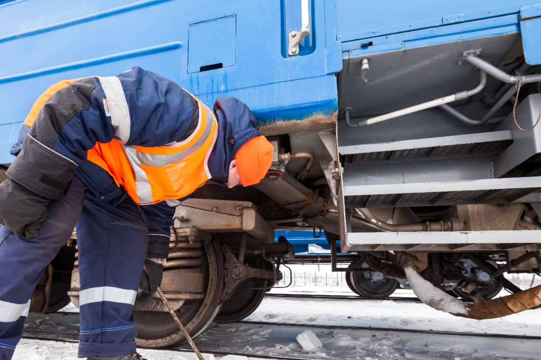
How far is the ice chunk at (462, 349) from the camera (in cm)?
298.0
